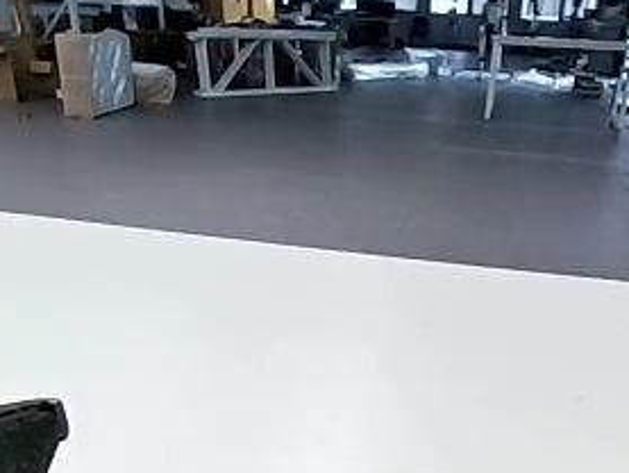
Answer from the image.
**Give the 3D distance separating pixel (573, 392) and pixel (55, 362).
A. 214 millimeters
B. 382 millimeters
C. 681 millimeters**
A.

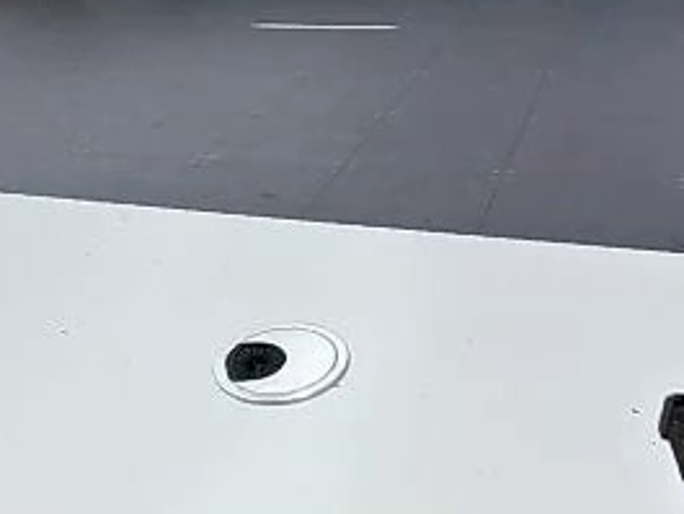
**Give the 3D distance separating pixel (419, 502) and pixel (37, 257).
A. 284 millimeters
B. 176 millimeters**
A.

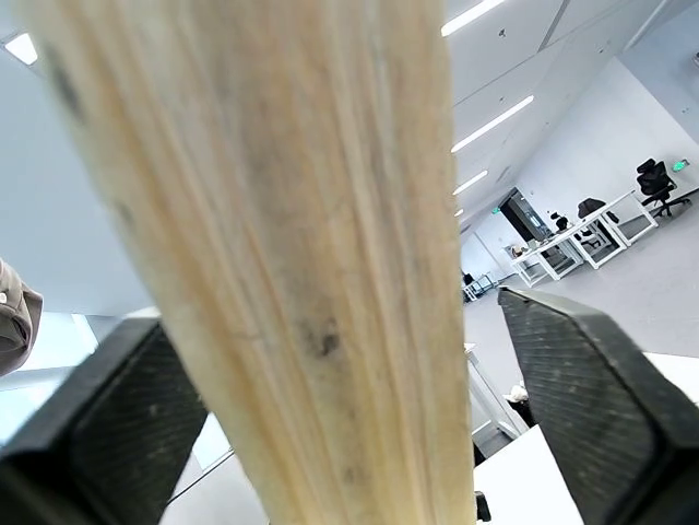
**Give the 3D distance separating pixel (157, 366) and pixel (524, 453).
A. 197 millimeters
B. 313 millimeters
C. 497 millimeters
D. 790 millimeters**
D.

